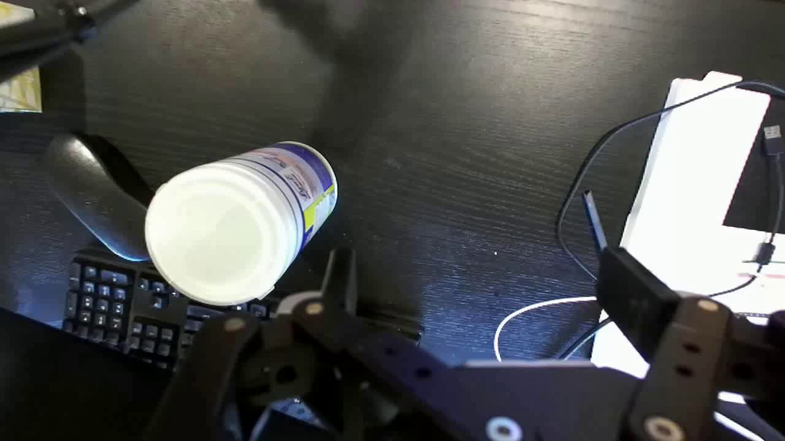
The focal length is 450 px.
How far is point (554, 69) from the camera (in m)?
0.485
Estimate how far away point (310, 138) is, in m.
0.518
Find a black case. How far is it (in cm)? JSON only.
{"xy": [95, 196], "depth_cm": 50.2}
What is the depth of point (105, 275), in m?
0.543
